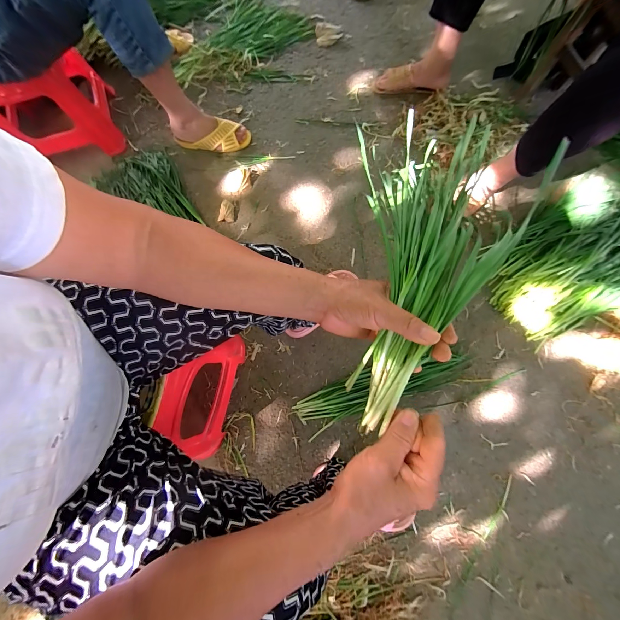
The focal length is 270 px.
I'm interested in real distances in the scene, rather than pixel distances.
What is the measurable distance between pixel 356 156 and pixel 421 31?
532 mm

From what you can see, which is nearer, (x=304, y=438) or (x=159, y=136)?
(x=304, y=438)

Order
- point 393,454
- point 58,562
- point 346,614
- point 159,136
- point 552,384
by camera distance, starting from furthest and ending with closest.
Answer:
point 159,136 → point 552,384 → point 346,614 → point 58,562 → point 393,454

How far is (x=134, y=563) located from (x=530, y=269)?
915 millimetres

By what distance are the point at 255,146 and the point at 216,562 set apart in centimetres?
96.1

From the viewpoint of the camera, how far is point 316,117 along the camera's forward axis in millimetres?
876

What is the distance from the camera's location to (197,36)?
0.945 m

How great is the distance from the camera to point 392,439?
0.235 m

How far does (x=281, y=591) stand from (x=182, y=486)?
6.86 inches

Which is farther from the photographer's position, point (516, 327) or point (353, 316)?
point (516, 327)

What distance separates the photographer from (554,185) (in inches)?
32.58

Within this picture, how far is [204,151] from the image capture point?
2.822ft

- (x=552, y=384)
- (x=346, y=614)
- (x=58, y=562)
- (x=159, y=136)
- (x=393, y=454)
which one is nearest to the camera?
(x=393, y=454)

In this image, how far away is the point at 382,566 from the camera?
62.3 centimetres

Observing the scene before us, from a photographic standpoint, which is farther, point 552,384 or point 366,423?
point 552,384

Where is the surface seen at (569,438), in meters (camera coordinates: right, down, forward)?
(0.647, 0.321, 0.681)

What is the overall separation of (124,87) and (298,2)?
0.697m

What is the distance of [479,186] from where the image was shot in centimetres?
74.0

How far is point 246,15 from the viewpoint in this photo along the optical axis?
0.943m

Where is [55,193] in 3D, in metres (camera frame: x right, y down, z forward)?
(-0.177, -0.081, 0.190)

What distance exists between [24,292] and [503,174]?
3.121ft

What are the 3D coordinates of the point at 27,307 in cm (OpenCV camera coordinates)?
(-20.4, -0.2, 19.8)

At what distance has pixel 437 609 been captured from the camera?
0.611 metres
